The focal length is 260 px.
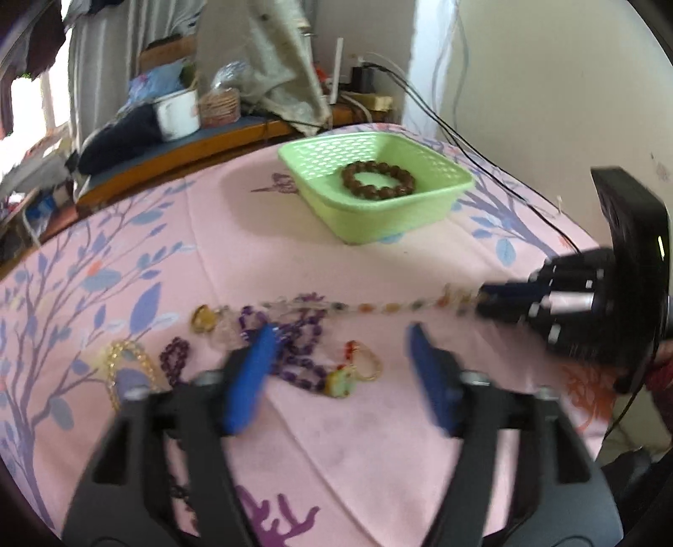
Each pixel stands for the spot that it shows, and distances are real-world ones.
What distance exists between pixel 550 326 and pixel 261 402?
194 millimetres

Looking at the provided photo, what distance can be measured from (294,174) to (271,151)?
0.715 feet

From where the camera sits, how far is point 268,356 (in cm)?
10.1

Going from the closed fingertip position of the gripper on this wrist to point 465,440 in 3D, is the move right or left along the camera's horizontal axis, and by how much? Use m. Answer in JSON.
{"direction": "right", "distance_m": 0.032}

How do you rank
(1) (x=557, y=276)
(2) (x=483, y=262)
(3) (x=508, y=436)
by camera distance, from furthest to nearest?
(2) (x=483, y=262) > (1) (x=557, y=276) > (3) (x=508, y=436)

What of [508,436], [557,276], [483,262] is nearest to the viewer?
[508,436]

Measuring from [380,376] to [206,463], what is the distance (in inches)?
4.77

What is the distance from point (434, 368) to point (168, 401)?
90mm

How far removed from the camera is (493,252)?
0.233 meters

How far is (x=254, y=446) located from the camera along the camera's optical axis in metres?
0.111

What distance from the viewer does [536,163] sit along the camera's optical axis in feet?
1.336

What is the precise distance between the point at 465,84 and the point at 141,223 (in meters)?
0.704

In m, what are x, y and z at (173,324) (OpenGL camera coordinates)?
(-0.125, -0.044, -0.160)

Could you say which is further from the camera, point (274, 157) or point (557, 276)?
point (274, 157)

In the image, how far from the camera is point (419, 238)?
0.240 metres

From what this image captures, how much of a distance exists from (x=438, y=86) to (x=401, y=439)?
69.8 cm

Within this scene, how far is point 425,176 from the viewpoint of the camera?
11.50 inches

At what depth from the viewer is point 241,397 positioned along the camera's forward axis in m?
0.070

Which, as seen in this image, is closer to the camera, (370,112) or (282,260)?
(282,260)

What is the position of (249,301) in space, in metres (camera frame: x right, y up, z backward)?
(-0.068, -0.026, -0.181)

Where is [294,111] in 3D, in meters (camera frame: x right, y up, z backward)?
(-0.086, 0.282, -0.410)

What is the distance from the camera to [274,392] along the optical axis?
0.136 metres

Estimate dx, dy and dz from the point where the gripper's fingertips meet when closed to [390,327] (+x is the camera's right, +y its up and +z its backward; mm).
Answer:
(34, -8, -41)

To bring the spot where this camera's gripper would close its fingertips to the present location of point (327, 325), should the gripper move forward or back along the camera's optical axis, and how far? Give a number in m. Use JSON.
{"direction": "forward", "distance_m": 0.040}

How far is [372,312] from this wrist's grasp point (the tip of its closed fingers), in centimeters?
5.5

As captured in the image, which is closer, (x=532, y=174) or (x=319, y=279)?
(x=319, y=279)

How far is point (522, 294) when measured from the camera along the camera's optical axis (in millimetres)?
160
